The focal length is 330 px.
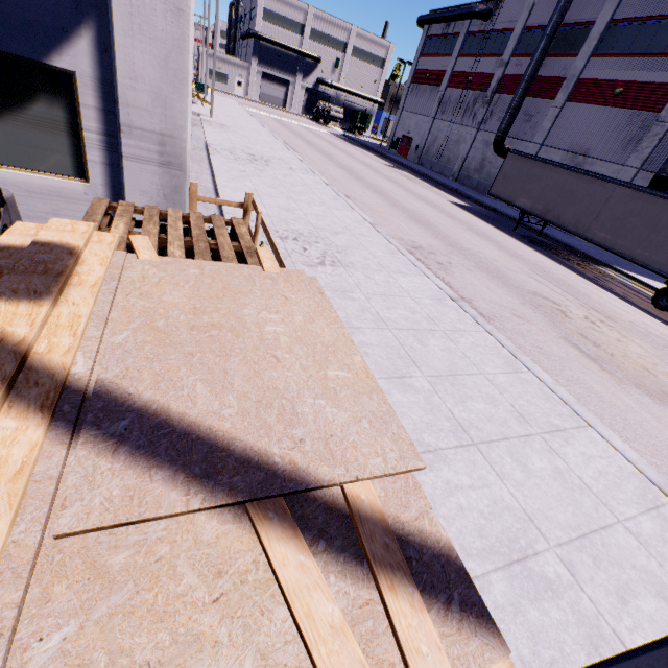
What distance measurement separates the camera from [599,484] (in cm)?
432

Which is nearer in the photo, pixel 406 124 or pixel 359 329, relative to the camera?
pixel 359 329

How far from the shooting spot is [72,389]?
1562 mm

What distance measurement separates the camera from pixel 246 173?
42.3 feet

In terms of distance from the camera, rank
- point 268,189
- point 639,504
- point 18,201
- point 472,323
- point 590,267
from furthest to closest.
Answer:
point 590,267 → point 268,189 → point 472,323 → point 18,201 → point 639,504

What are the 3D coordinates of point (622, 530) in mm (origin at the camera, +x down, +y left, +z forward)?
(2247, -3296, 3814)

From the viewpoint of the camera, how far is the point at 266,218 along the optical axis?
9.25m

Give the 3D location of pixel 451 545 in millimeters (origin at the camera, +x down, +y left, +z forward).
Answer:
(917, -509, 1449)

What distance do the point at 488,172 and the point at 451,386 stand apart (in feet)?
110

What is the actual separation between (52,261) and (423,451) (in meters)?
3.88

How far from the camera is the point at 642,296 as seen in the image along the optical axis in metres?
15.4

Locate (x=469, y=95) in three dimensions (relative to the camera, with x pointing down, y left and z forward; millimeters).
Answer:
(-24367, -13810, 34125)

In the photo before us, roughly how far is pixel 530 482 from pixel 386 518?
3.51m

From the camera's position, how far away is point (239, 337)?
83.0 inches

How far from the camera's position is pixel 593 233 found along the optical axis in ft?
54.5

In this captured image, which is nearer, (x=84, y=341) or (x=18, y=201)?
(x=84, y=341)

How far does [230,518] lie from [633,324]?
14.8 meters

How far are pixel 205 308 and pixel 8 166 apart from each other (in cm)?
542

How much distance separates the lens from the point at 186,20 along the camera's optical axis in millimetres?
4492

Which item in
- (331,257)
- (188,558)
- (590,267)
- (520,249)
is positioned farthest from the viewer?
(590,267)

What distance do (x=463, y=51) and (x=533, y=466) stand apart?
148ft

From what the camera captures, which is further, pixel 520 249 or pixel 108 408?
pixel 520 249

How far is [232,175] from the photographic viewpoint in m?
12.0
